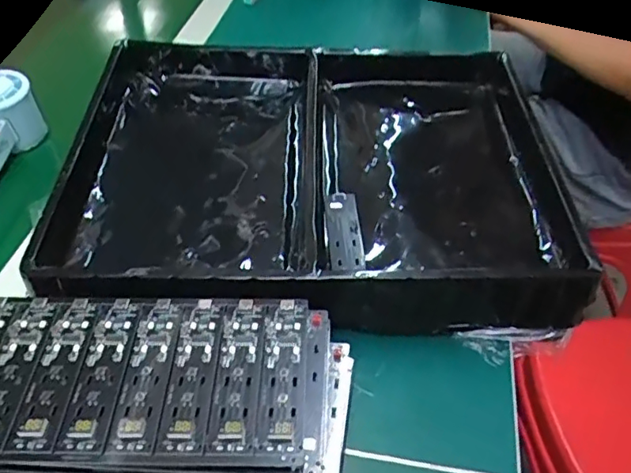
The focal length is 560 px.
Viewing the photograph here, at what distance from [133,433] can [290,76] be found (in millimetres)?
365

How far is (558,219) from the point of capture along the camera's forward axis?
1.304 feet

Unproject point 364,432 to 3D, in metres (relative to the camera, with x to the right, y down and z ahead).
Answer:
(0.031, 0.122, 0.349)

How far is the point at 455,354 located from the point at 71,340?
0.245 meters

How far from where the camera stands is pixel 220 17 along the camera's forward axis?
0.764 m

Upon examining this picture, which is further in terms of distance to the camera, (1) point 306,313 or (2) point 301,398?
(1) point 306,313

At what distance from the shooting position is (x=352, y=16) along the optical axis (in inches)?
34.16

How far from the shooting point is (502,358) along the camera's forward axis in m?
0.384

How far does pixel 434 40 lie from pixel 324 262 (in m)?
0.488

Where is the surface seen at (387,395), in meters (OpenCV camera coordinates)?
(0.047, 0.103, 0.366)

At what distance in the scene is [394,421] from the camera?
354 millimetres

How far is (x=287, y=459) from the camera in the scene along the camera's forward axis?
275 mm

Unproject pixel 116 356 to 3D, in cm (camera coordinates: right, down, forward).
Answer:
(-11.2, 6.7, 31.7)

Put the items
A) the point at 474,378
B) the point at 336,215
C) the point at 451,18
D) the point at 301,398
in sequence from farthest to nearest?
the point at 451,18, the point at 336,215, the point at 474,378, the point at 301,398

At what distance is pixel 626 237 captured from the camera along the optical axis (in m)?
0.847

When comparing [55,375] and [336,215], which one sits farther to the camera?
[336,215]

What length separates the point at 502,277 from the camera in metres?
0.352

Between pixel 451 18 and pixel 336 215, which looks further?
pixel 451 18

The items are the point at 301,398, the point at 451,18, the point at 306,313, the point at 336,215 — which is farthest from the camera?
the point at 451,18

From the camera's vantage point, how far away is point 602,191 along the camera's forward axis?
0.792m

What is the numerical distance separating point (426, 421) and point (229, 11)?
639 mm

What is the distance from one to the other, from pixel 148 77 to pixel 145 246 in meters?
0.215

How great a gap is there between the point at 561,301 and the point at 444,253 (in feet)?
0.275
